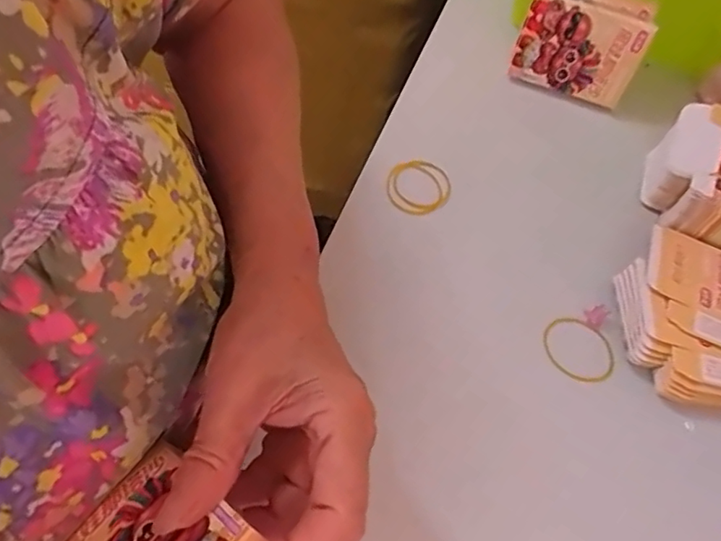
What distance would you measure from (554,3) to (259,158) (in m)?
0.293

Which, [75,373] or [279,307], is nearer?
[75,373]

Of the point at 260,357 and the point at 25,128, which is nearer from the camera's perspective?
the point at 25,128

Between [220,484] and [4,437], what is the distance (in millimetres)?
79

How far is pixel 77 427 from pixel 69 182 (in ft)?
0.297

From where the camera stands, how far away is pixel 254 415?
0.217 m

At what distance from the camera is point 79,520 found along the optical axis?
0.226 m

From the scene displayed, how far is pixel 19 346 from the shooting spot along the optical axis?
0.182 meters

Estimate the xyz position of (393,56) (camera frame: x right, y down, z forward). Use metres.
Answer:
(0.039, -0.268, 0.723)

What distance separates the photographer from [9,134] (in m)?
0.155

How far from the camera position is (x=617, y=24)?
0.435m

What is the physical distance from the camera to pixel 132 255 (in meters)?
0.200

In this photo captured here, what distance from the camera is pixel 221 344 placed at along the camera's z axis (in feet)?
0.755

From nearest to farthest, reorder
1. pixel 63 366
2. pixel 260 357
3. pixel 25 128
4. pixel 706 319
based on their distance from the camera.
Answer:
pixel 25 128
pixel 63 366
pixel 260 357
pixel 706 319

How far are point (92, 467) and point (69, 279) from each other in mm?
88

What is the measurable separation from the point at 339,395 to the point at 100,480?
0.106 metres

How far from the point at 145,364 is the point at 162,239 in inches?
2.30

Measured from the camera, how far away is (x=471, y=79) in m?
0.516

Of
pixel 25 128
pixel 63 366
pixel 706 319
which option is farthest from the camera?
pixel 706 319

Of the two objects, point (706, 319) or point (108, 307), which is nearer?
point (108, 307)

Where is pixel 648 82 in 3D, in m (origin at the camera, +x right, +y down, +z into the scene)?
(0.240, -0.158, 0.497)

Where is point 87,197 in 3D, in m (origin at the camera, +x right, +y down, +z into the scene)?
(-0.090, -0.024, 0.182)

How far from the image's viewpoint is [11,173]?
15.9 cm
